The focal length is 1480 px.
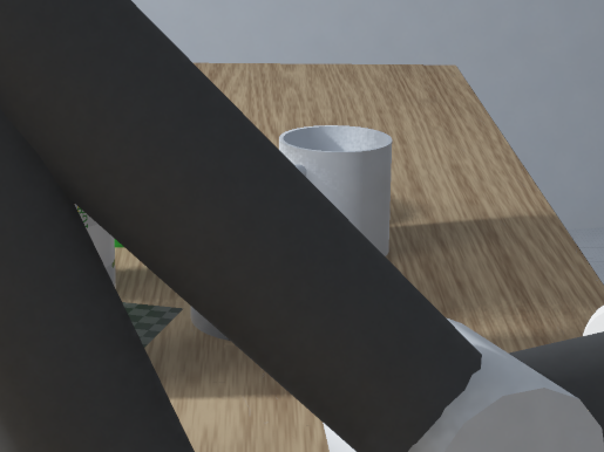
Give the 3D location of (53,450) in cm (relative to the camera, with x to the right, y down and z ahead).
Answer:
(-6.8, 6.2, 40.8)

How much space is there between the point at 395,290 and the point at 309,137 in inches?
29.83

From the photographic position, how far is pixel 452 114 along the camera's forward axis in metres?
1.655

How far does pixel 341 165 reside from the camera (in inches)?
44.05

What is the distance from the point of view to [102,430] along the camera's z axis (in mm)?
409

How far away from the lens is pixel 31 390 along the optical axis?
15.69 inches

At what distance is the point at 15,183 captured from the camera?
15.05 inches

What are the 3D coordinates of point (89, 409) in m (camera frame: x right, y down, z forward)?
(-0.058, 0.050, 0.405)

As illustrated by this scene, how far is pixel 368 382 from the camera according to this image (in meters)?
0.438

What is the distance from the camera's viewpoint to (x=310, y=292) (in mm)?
420

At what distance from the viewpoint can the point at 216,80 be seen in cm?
181.6

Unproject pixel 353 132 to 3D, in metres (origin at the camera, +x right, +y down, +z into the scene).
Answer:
(0.042, -0.075, 1.195)

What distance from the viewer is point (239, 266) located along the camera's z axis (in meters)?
0.411
